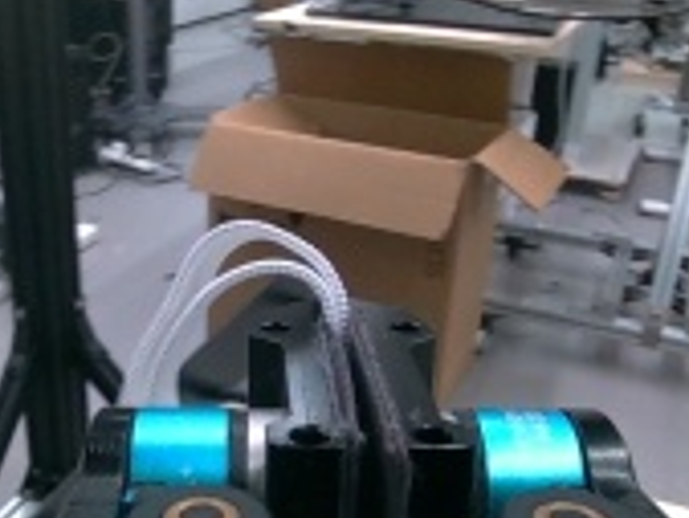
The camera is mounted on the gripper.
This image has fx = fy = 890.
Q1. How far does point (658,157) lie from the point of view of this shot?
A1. Approximately 3.59 metres.

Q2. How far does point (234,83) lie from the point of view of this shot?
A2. Approximately 4.12 metres.

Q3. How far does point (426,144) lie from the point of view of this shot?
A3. Approximately 1.84 metres.

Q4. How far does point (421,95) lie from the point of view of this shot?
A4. Approximately 1.87 metres.

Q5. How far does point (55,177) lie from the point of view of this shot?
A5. Approximately 1.22 metres.

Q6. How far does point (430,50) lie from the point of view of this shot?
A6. Approximately 1.82 metres.

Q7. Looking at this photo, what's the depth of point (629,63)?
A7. 4.22 metres, roughly.

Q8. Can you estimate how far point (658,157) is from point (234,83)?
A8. Approximately 1.84 metres.

